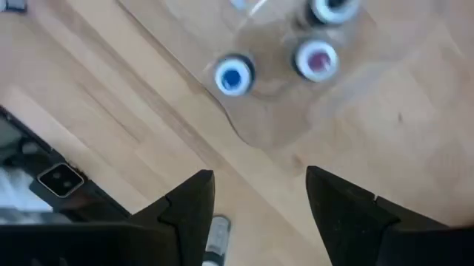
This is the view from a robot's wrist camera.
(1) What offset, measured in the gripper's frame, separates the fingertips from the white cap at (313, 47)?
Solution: right: 7 cm, then up: 5 cm, then forward: 17 cm
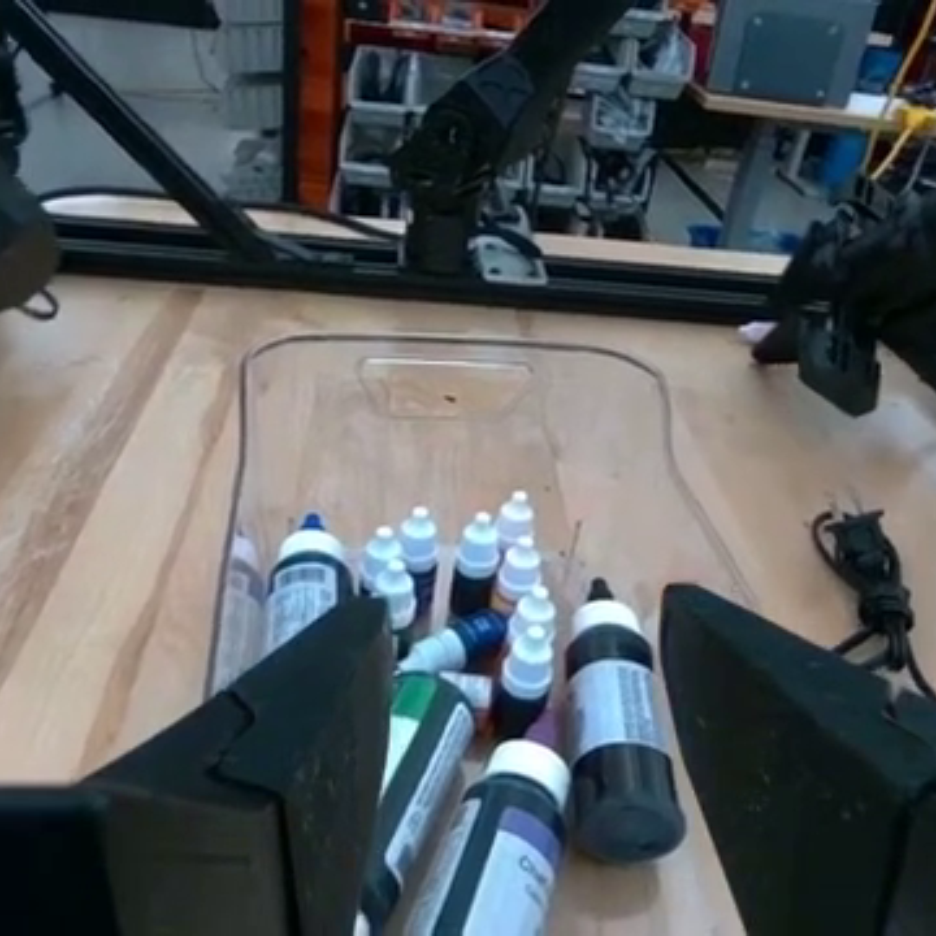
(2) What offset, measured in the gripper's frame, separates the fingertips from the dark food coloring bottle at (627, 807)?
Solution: right: 4 cm, then down: 12 cm, then forward: 10 cm
